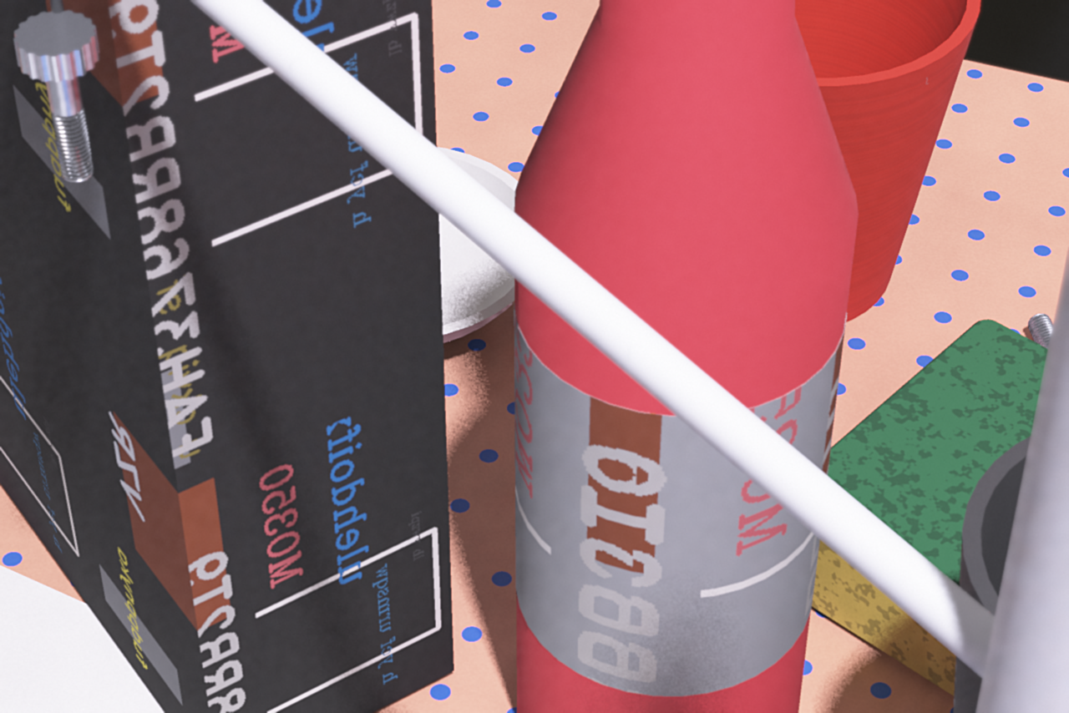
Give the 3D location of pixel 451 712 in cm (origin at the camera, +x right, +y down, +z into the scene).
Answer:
(-1.8, 7.6, 50.8)

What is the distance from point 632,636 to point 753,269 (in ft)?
0.295

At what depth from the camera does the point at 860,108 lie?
1.765 ft

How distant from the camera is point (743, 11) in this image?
37.2cm

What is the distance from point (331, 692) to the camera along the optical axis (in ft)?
1.617

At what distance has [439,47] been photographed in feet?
2.258

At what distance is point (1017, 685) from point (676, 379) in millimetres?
56

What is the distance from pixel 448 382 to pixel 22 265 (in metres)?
0.146

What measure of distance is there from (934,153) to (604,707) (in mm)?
243

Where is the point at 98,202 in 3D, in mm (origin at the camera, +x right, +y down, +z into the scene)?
(-74, -26, 404)

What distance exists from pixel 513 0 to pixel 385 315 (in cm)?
28.8

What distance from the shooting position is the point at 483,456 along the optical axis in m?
0.565

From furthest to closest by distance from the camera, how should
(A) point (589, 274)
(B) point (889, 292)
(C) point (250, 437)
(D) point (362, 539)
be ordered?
(B) point (889, 292), (D) point (362, 539), (C) point (250, 437), (A) point (589, 274)

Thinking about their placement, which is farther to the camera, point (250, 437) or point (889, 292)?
point (889, 292)

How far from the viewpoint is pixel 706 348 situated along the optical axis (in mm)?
399

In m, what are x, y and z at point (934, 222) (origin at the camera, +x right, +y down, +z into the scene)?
(0.106, -0.035, 0.630)

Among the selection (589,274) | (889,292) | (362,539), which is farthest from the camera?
(889,292)

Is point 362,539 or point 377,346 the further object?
point 362,539

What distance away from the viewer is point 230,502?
0.441 meters

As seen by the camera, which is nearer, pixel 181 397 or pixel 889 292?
pixel 181 397

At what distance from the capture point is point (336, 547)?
466mm

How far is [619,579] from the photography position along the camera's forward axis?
44.0 cm

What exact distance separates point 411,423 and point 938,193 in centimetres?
23.1
